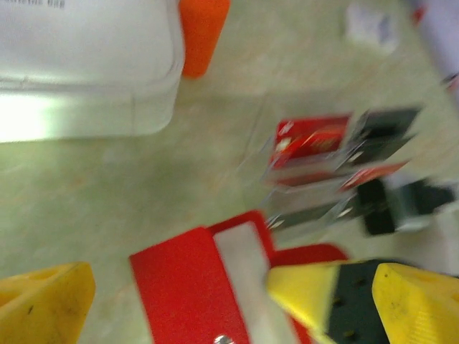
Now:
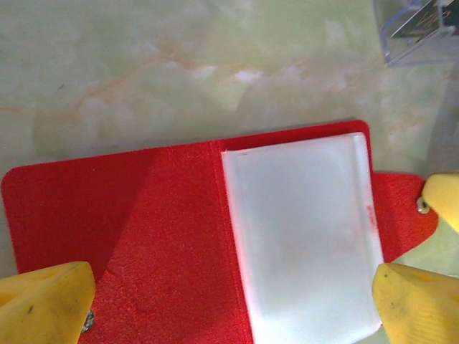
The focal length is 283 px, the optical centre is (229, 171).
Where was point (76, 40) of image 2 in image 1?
[116, 269]
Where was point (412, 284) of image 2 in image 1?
on the gripper
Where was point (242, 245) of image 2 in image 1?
out of view
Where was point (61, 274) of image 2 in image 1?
on the gripper
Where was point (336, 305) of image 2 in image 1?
out of view
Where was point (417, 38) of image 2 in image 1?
[279, 229]
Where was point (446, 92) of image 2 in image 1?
hidden
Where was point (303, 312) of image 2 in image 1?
out of view
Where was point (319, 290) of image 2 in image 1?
out of view
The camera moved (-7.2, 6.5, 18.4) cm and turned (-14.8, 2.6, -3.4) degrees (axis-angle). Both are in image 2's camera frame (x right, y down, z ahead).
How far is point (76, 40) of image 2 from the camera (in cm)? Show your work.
Same point in image 1: (116, 269)
Lens distortion: small
Without the rotation = (116, 269) rotated by (14.8, -2.6, 3.4) degrees = (104, 187)
Disparity in y = 187 − 40 = 147 px
Pixels from centre = 187 − 171 = 16 px
Depth = (focal length × move down − pixels from centre × move ahead) / disparity = (283 × 6.5 − 16 × 18.4) / 147 = (1839.5 − 294.4) / 147 = 1545.1 / 147 = 10.5 cm
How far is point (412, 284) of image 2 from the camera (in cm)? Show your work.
Same point in image 1: it moves with the camera, so can't triangulate
Estimated depth ≈ 7.6 cm
